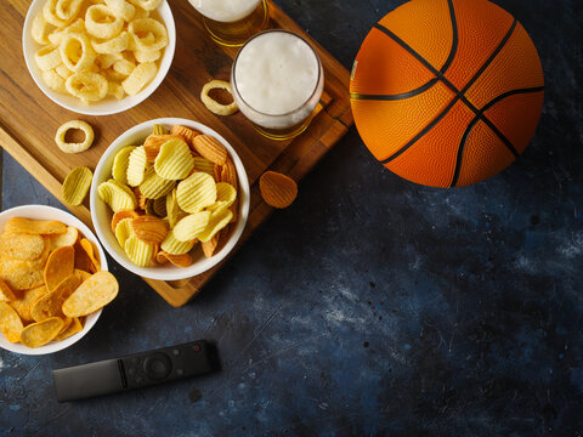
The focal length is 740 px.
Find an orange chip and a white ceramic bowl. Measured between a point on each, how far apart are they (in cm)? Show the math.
Orange chip: at (34, 226), depth ≈ 70.3 cm
White ceramic bowl: at (107, 214), depth ≈ 67.0 cm
Offset across the image ≈ 7.8 cm
Depth offset = 70.3 - 67.0 = 3.3 cm
Total distance = √(offset across the image² + depth offset²) = √(7.8² + 3.3²) = 8.5 cm
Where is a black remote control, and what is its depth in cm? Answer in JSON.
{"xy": [135, 370], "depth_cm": 73.9}
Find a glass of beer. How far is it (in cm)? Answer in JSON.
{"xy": [277, 83], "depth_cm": 64.9}
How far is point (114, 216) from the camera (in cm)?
65.9
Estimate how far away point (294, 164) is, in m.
0.710
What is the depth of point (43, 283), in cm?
71.0
